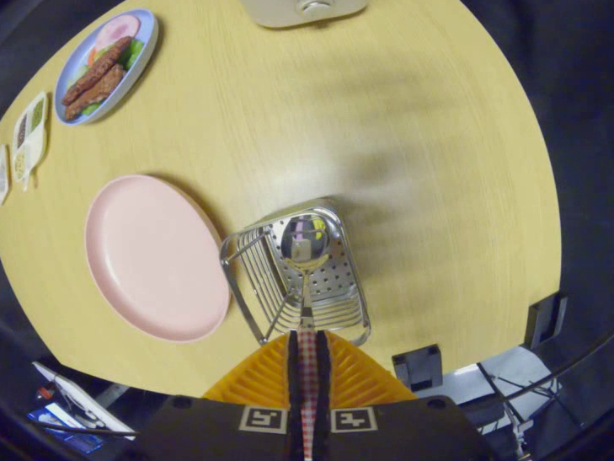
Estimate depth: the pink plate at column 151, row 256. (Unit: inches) About 10.6 inches.
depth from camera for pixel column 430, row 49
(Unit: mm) It's roughly 197 millimetres from the lens.
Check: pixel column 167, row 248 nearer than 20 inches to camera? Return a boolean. True
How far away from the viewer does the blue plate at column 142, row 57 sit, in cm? Close to 20.1 centimetres.
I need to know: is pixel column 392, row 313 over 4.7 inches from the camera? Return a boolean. True
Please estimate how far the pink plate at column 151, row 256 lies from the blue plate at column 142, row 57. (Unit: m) Close to 0.267 metres.
